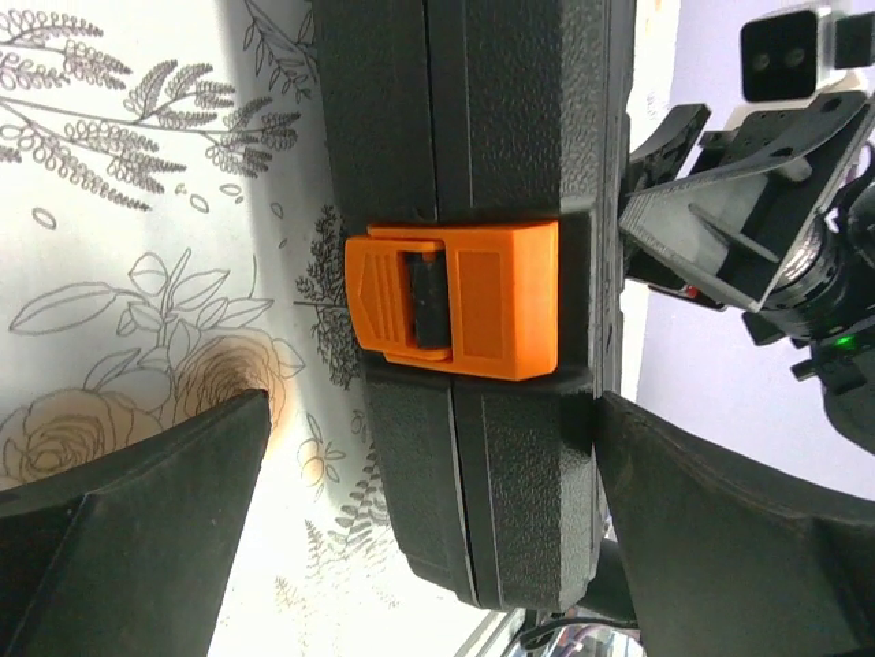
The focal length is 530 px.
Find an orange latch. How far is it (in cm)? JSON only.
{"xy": [502, 267], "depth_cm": 11.9}
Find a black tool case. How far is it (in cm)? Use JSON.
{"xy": [475, 112], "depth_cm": 11.6}
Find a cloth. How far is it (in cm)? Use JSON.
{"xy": [171, 273], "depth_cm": 12.7}
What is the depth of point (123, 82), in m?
0.112
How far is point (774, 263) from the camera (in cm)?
22.7
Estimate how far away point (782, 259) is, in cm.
22.6
